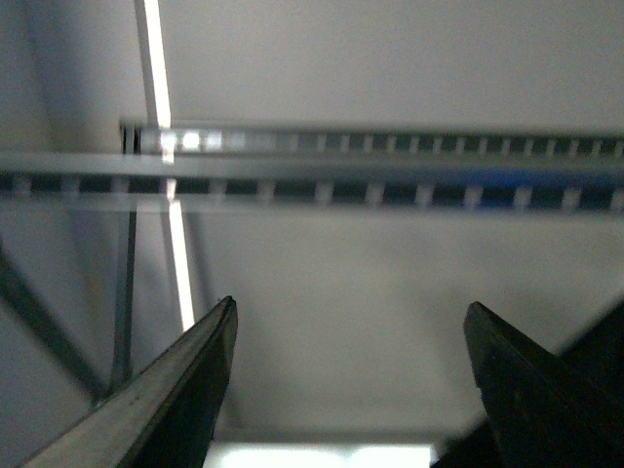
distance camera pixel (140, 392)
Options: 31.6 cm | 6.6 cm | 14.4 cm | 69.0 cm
6.6 cm
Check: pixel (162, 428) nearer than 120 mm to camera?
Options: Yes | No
Yes
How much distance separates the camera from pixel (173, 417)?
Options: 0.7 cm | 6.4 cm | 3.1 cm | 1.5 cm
6.4 cm
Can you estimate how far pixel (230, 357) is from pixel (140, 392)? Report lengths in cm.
2.9 cm
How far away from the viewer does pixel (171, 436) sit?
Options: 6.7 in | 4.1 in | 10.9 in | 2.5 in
2.5 in
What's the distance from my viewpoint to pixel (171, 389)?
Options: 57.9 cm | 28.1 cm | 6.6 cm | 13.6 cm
6.6 cm
